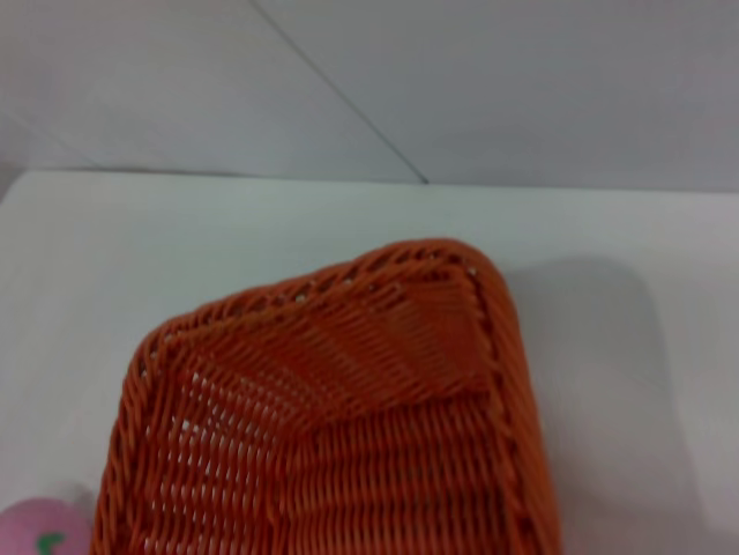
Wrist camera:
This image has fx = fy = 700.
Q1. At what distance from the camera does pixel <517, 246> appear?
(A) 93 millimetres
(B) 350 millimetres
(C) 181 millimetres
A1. (B)

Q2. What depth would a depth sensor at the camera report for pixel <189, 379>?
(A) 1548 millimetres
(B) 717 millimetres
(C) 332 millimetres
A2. (C)

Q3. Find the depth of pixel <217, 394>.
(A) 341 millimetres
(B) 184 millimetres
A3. (A)

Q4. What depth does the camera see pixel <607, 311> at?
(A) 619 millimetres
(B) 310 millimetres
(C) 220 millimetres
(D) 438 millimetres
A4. (B)

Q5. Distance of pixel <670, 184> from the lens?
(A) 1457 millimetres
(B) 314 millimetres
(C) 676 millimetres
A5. (B)

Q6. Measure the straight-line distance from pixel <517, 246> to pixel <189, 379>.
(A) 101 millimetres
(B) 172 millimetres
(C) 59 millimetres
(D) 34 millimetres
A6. (B)

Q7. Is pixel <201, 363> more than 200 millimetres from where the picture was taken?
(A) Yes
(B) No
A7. (A)

